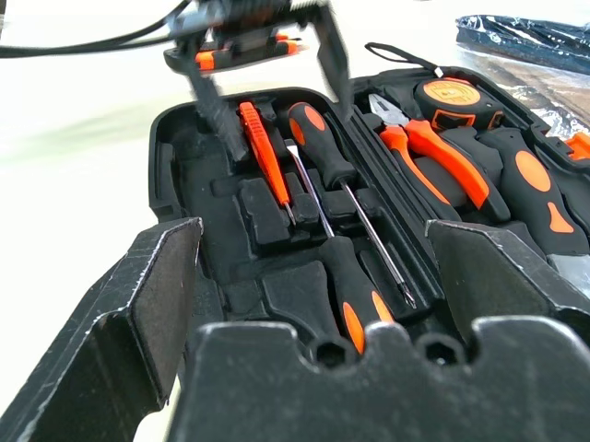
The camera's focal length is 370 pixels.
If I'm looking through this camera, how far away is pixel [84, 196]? 0.256 meters
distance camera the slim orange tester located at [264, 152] 0.247 meters
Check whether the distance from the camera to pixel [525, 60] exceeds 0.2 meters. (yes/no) yes
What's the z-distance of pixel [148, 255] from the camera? 0.069 meters
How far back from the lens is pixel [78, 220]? 0.242 meters
